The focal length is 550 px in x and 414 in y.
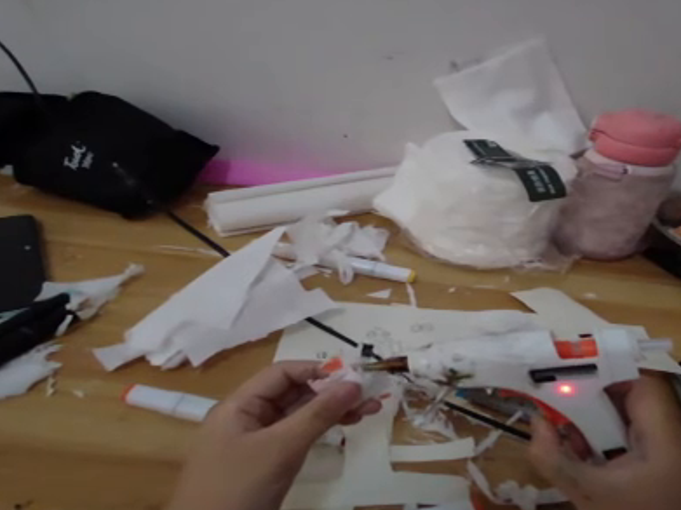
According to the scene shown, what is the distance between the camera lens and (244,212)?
523 mm

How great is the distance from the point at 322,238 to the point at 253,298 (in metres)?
0.119

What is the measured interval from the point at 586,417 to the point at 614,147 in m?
0.331

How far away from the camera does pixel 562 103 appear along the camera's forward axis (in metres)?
0.523

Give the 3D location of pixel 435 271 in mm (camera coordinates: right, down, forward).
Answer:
(88, 20, 500)

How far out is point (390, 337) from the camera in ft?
1.382

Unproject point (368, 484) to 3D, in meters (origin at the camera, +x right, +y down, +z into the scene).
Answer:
(0.017, 0.168, 0.321)

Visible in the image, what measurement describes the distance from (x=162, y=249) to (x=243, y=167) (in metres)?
0.161

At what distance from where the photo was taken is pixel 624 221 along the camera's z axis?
0.485 meters

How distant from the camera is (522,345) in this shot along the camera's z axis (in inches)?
9.41

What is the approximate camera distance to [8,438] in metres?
0.350

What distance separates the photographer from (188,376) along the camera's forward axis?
1.275 ft

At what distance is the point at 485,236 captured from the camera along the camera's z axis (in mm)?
450

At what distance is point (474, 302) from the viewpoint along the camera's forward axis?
18.13 inches

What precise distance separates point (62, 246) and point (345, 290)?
0.798 feet

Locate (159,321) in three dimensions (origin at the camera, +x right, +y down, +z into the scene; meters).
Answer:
(-0.121, 0.059, 0.401)
